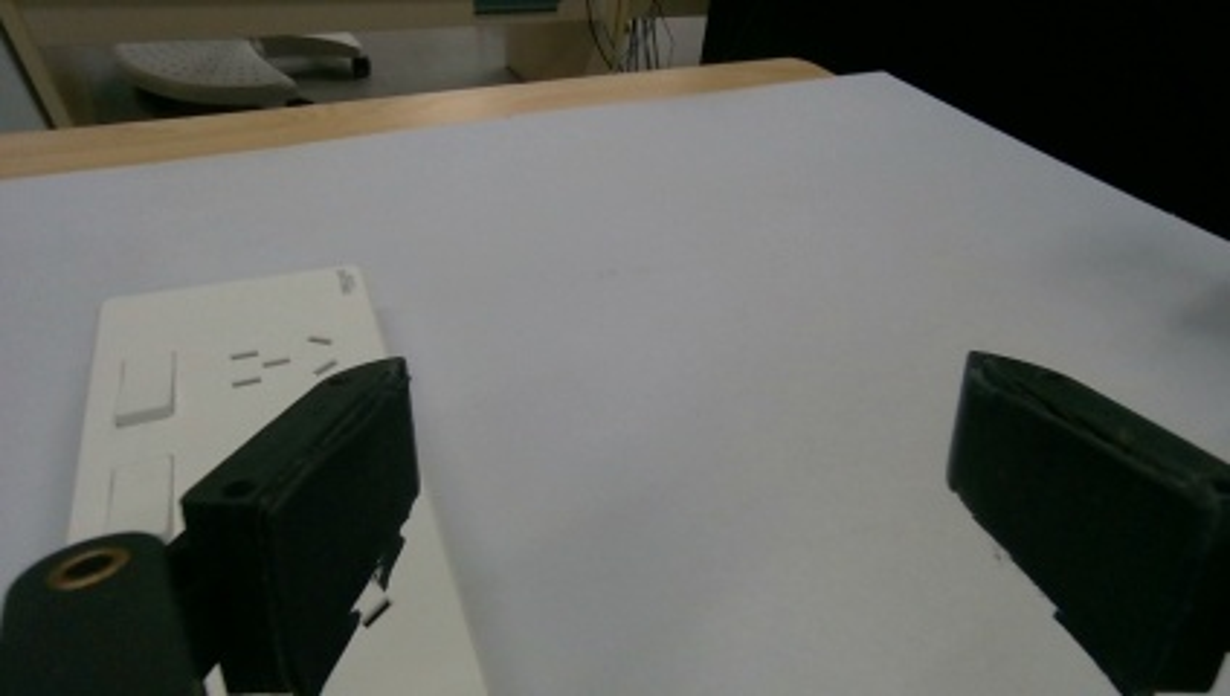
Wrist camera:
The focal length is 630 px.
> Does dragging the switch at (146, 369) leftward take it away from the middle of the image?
yes
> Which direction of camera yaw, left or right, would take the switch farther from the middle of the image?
right
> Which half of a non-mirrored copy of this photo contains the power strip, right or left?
left
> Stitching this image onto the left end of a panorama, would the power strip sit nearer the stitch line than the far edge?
no
